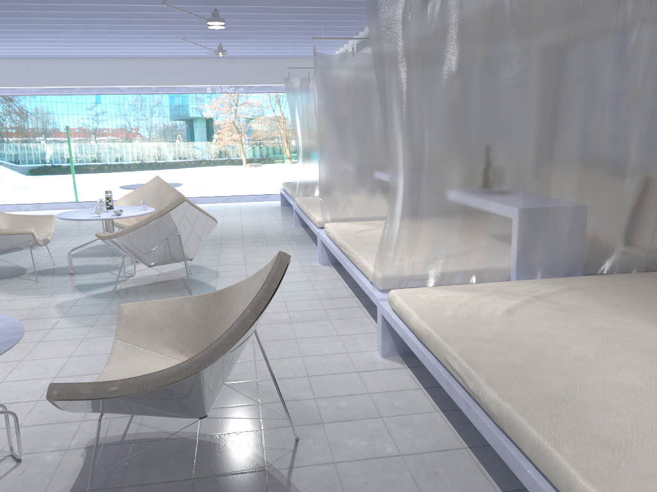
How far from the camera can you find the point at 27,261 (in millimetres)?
5597

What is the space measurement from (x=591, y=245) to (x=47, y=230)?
4584mm

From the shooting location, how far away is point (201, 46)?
7559mm

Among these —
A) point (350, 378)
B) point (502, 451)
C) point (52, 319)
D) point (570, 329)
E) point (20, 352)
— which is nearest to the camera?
point (502, 451)

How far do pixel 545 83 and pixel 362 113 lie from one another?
7.42 ft

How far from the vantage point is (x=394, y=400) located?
2.54 meters

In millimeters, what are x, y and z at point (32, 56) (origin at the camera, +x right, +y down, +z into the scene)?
(-4673, -2992, 8979)

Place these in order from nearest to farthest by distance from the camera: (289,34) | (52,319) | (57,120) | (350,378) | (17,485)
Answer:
(17,485) < (350,378) < (52,319) < (289,34) < (57,120)

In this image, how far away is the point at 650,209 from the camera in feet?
10.4

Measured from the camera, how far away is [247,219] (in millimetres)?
8058

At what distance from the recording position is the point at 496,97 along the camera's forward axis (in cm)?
292

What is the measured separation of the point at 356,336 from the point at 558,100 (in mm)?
1709

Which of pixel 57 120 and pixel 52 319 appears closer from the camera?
pixel 52 319

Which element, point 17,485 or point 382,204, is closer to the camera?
point 17,485

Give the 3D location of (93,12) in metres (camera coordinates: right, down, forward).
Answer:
(-2.43, -2.42, 5.88)

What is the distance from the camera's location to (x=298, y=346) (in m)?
3.20

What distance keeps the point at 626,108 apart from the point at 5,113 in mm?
10977

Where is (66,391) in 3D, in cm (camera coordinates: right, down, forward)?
(-77, 42, 166)

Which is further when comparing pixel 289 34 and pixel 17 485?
pixel 289 34

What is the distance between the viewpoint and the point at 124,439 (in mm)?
2260

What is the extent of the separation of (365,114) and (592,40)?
2348mm

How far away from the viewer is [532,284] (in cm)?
287

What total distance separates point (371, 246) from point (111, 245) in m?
1.96
